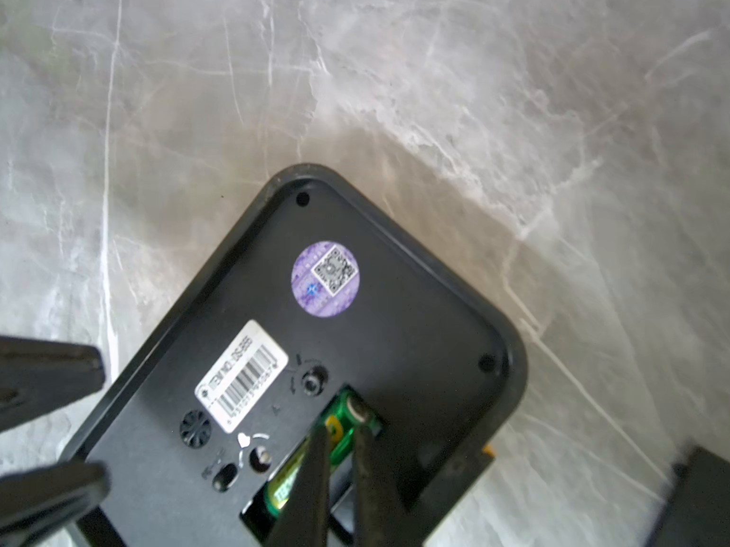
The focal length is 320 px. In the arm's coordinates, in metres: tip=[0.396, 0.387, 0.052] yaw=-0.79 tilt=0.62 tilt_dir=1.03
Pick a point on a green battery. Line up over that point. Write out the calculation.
Green battery: at (351, 415)
Where the gripper would land: (342, 440)
Gap right in the image ~ 0.004 m
Gap up in the image ~ 0.006 m
Image right, in the arm's axes = (cos(yaw), sin(yaw)) = (cos(-0.79), sin(-0.79)) = (0.704, -0.710)
Image up, in the arm's axes = (-sin(yaw), cos(yaw)) = (0.710, 0.704)
Move = gap right * image right + gap up * image up = 0.004 * (0.704, -0.710) + 0.006 * (0.710, 0.704) = (0.007, 0.001) m
New position = tip + move = (0.396, 0.387) + (0.007, 0.001) = (0.403, 0.388) m
Distance to move = sqrt(0.007**2 + 0.001**2) = 0.007 m
Lined up to begin with (within 0.02 m)? 0.007 < 0.02, so yes
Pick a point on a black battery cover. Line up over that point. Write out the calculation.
Black battery cover: at (705, 500)
Where the gripper would land: (342, 440)
Gap right in the image ~ 0.118 m
Gap up in the image ~ -0.023 m
Image right, in the arm's axes = (cos(yaw), sin(yaw)) = (cos(-0.79), sin(-0.79)) = (0.704, -0.710)
Image up, in the arm's axes = (-sin(yaw), cos(yaw)) = (0.710, 0.704)
Move = gap right * image right + gap up * image up = 0.118 * (0.704, -0.710) + (-0.023) * (0.710, 0.704) = (0.067, -0.100) m
New position = tip + move = (0.396, 0.387) + (0.067, -0.100) = (0.463, 0.287) m
Distance to move = sqrt(0.067**2 + (-0.100)**2) = 0.120 m
Lined up to begin with (within 0.02 m)? 0.120 >= 0.02, so no
